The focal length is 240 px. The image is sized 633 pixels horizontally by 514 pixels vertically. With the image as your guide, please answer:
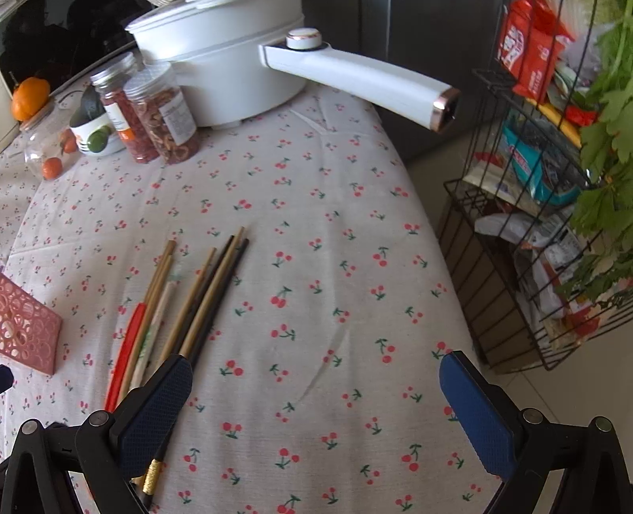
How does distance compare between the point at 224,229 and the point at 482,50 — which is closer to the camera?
the point at 224,229

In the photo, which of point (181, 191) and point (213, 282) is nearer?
point (213, 282)

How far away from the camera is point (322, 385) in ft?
0.606

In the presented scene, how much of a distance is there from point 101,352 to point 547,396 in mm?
726

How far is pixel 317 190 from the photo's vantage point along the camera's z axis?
0.896 ft

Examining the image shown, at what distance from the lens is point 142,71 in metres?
0.231

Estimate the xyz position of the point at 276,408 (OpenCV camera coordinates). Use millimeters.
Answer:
(-28, 95, 179)

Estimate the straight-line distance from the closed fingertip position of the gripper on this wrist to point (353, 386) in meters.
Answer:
0.072

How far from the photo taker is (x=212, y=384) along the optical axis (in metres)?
0.189

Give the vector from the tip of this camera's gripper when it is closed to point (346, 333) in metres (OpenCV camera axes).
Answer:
(0.019, 0.011, 0.073)

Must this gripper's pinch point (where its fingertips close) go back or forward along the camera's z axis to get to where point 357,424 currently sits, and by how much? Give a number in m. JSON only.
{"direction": "forward", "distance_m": 0.040}

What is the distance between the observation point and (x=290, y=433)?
0.169 m

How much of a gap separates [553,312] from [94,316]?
18.96 inches

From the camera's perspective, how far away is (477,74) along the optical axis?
233 mm

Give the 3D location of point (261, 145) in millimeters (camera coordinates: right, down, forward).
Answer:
(-66, -140, 315)

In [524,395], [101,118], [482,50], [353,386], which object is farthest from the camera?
[482,50]

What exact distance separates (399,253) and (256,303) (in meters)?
0.120

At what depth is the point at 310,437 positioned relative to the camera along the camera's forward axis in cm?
16.7

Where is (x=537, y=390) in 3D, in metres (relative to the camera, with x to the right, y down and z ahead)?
(0.443, 0.252, 0.428)

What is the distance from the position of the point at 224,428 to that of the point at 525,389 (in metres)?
0.557

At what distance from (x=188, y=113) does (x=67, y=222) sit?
0.222 m

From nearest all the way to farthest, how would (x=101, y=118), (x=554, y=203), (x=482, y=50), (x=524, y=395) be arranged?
(x=554, y=203) < (x=101, y=118) < (x=524, y=395) < (x=482, y=50)

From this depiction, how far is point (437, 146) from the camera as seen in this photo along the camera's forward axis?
2.384 feet

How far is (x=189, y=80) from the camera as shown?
25.5 cm

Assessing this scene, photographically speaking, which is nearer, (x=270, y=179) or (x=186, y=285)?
(x=186, y=285)

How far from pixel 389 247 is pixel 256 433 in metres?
0.175

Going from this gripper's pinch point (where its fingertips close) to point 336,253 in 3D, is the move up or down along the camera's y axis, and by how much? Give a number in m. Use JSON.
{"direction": "up", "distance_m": 0.047}
